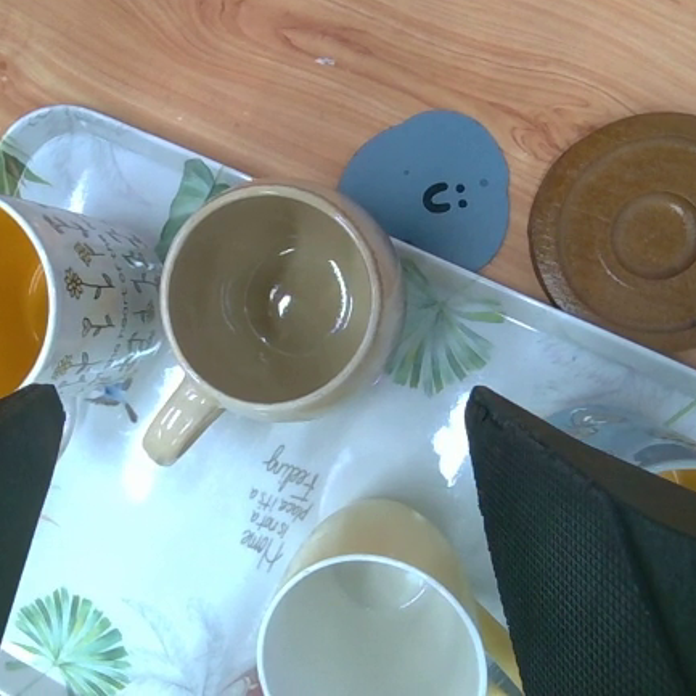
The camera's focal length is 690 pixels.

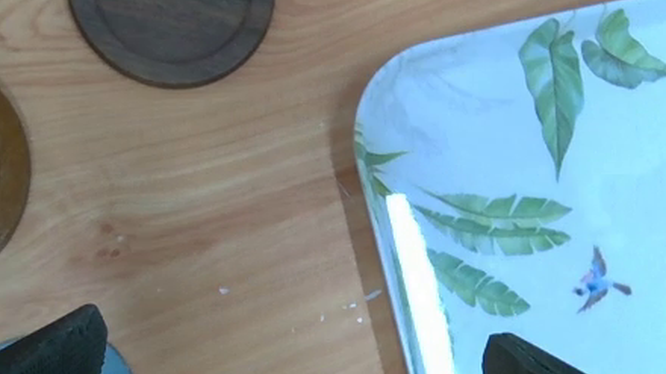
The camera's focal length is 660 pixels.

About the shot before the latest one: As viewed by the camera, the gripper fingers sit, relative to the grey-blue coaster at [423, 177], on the left.
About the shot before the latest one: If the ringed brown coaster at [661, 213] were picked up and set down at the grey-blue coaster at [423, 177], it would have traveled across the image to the left.
